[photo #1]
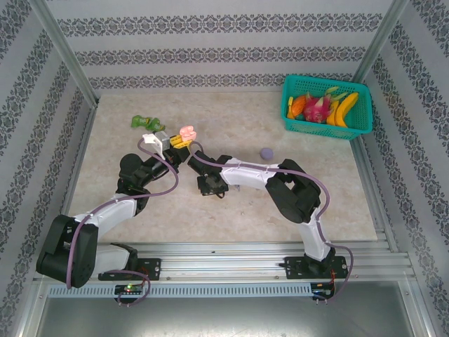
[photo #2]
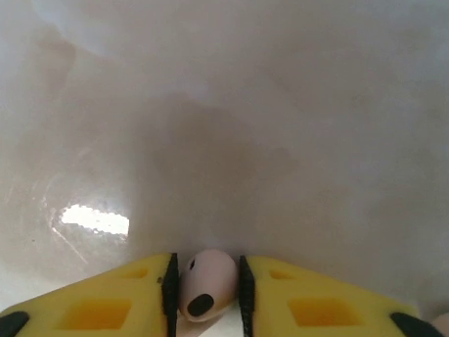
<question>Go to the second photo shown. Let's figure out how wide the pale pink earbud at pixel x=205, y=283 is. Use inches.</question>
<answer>0.5 inches</answer>
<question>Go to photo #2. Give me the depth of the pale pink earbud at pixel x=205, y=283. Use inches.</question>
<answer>3.4 inches</answer>
